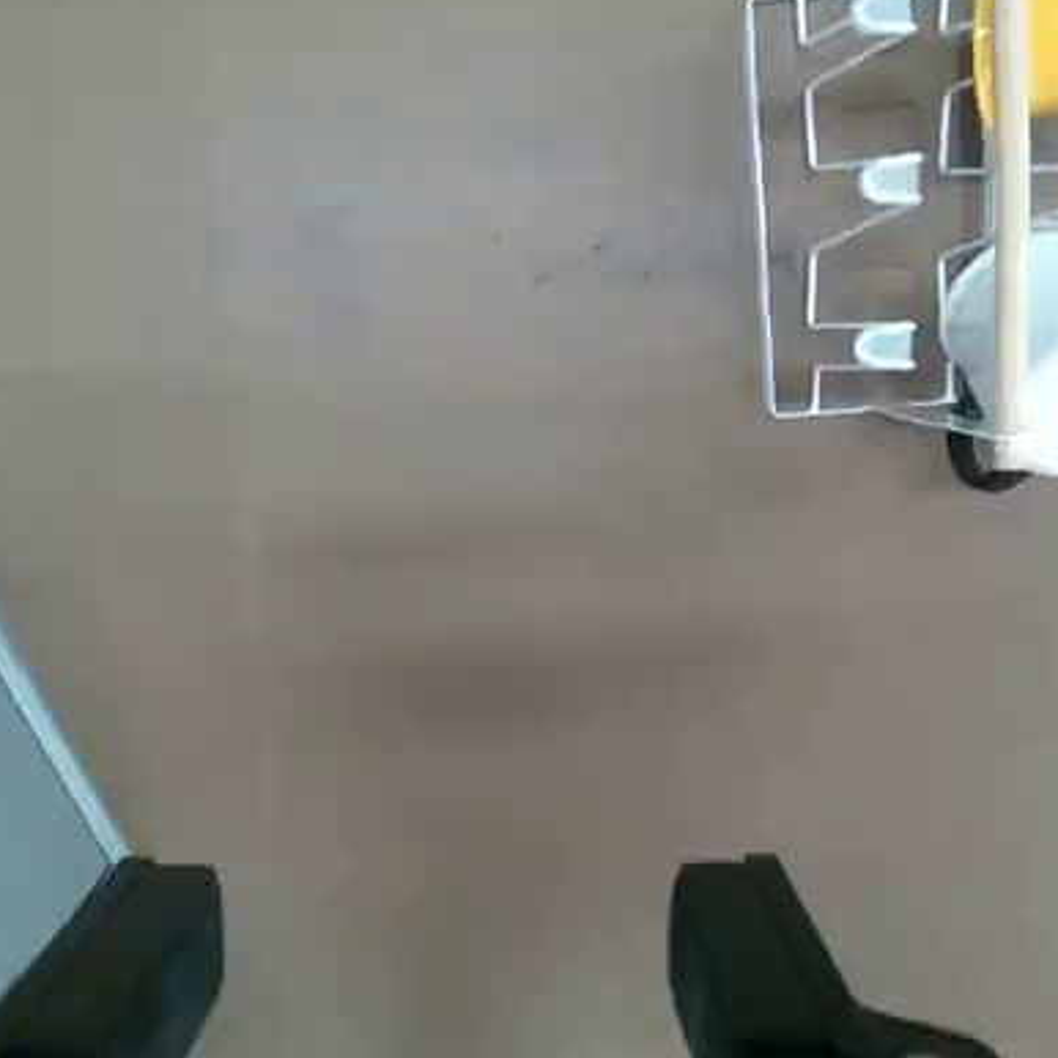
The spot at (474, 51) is 0 millimeters above the work surface.
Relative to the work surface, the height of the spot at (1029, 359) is 150 millimeters.
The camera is 613 millimeters above the work surface.
